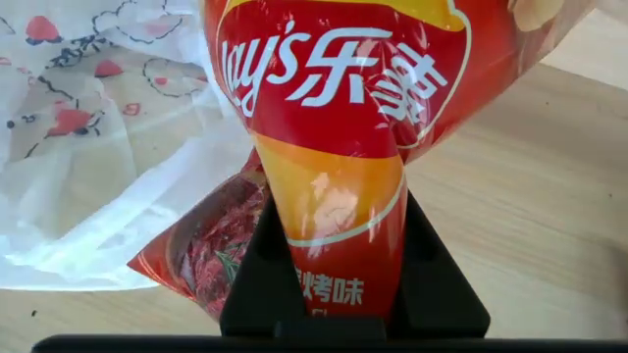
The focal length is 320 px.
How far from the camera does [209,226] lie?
11.3cm

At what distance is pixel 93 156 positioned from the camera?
0.974ft

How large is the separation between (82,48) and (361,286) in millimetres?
385

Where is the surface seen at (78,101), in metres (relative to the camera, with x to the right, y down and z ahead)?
(-0.236, -0.075, 0.322)

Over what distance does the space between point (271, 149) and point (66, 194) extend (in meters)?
0.29

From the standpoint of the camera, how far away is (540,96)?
0.40 m

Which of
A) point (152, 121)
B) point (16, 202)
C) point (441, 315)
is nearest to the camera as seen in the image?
point (441, 315)

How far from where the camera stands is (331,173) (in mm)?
62

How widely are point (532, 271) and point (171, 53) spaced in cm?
42.4

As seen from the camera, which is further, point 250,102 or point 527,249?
point 527,249

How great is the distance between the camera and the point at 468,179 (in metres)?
0.33

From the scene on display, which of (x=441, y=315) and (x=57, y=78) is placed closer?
(x=441, y=315)

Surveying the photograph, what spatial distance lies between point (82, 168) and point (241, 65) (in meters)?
0.29

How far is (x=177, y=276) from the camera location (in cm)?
11.8

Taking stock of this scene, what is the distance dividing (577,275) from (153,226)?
36.2 centimetres

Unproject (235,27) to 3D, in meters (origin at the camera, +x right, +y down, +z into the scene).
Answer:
(-0.018, -0.034, 0.074)

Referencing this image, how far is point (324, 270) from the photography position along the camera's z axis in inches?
2.67

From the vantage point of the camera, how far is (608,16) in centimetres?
34.9

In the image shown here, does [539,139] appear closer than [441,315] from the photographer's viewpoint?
No

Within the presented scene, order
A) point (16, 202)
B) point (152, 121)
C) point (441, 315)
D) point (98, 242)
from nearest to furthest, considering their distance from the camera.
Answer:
point (441, 315)
point (98, 242)
point (16, 202)
point (152, 121)

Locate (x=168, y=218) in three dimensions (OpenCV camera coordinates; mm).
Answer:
(-93, 27, 206)

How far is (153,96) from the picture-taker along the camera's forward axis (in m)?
0.34
